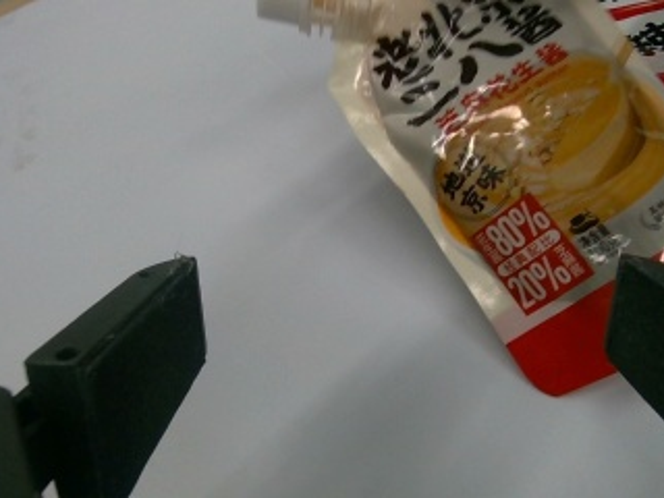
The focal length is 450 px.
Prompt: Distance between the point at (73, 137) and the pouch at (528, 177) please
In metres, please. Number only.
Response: 0.227

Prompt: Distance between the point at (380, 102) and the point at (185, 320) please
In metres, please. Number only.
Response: 0.111

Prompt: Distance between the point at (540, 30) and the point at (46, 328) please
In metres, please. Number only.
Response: 0.210

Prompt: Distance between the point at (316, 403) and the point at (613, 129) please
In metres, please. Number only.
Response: 0.126

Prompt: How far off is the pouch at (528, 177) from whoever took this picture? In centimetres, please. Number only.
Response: 14.0

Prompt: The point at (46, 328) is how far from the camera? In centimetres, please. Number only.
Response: 17.8

